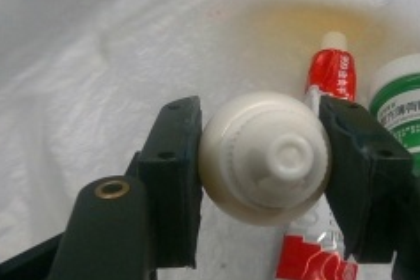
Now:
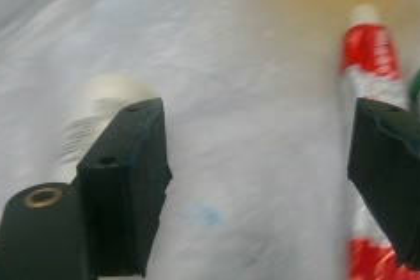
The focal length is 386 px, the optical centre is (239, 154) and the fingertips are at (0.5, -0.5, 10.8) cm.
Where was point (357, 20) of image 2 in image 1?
[325, 45]
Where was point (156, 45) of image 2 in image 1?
[143, 65]
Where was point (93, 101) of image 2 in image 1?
[82, 116]
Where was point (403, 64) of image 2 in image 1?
[361, 87]
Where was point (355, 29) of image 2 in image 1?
[322, 52]
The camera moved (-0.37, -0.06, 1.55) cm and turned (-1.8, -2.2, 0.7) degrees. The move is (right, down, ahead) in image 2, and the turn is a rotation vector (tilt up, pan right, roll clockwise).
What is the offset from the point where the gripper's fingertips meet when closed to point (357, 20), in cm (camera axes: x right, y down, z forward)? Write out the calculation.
Same point in image 1: (325, 45)
Lens distortion: small
With the camera's turn undone = (325, 45) rotated by (1.8, 2.2, -0.7) degrees = (340, 30)
Shift in x = 340 - 357 = -17 px
Pixels from centre = 340 - 239 = 101 px
Depth = (focal length * move right - pixels from centre * move ahead) / shift = (386 * (-0.37) - 101 * 1.55) / (-17) = (-142.82 - 156.55) / (-17) = -299.37 / (-17) = 17.6 cm
Right of the camera = (x - centre x) * depth / focal length = (357 - 239) * 17.6 / 386 = 5.4 cm
Down from the camera = (y - centre y) * depth / focal length = (20 - 154) * 17.6 / 386 = -6.1 cm
Offset = (right, down, depth) - fingertips = (5.4, -6.1, 17.6) - (0.5, -0.5, 10.8) = (4.9, -5.6, 6.8) cm
If I closed now, would that point be between the fingertips? no
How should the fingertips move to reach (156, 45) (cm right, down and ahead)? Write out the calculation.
Same point in image 1: (143, 65)
Lens distortion: small
With the camera's turn undone = (143, 65) rotated by (1.8, 2.2, -0.7) degrees = (157, 54)
Shift in y = 54 - 45 = 9 px, too small to triangulate
Depth ~ 18.5 cm
Right of the camera = (x - centre x) * depth / focal length = (156 - 239) * 18.5 / 386 = -4.0 cm
Down from the camera = (y - centre y) * depth / focal length = (45 - 154) * 18.5 / 386 = -5.2 cm
Offset = (right, down, depth) - fingertips = (-4.0, -5.2, 18.5) - (0.5, -0.5, 10.8) = (-4.5, -4.7, 7.7) cm
If I closed now, would that point be between the fingertips? no
